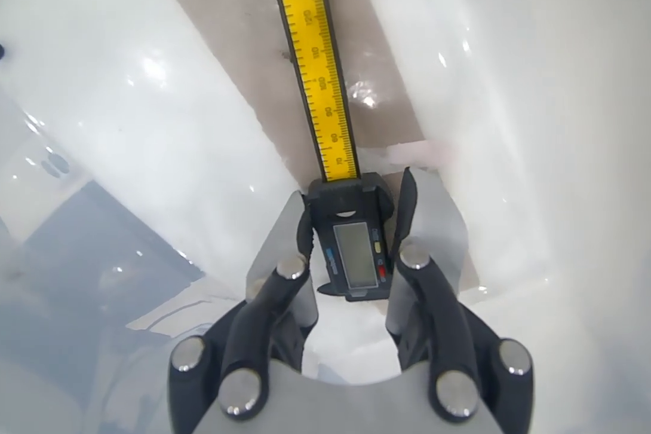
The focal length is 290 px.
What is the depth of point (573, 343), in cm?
20.1
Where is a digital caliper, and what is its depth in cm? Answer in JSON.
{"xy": [355, 254], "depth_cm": 12.8}
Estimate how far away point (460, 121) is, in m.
0.116
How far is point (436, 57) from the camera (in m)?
0.103
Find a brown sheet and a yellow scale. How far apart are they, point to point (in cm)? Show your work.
Brown sheet: at (212, 15), depth ≈ 9.6 cm
Yellow scale: at (310, 33), depth ≈ 9.2 cm
Offset across the image ≈ 3.6 cm
Depth offset = 9.6 - 9.2 = 0.4 cm
Distance = √(offset across the image² + depth offset²) = √(3.6² + 0.4²) = 3.6 cm
